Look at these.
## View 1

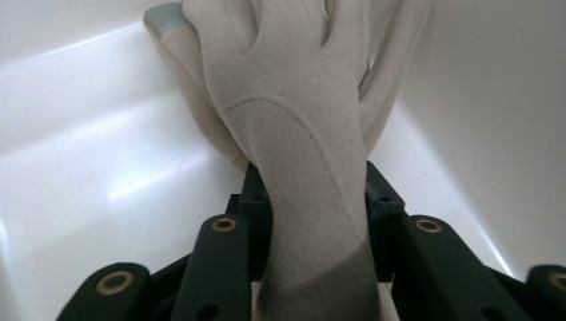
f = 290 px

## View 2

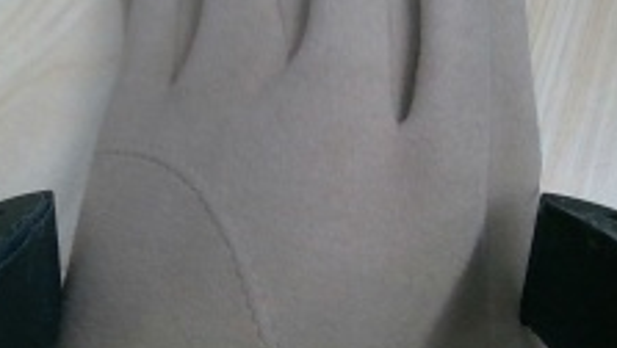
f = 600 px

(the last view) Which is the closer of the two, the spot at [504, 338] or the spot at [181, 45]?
the spot at [504, 338]
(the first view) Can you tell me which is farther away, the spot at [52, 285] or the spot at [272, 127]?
the spot at [52, 285]
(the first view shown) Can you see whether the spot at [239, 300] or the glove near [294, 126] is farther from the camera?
the glove near [294, 126]
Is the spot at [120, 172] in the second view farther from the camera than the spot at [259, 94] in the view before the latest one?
yes
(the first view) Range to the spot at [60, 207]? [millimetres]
around 139mm
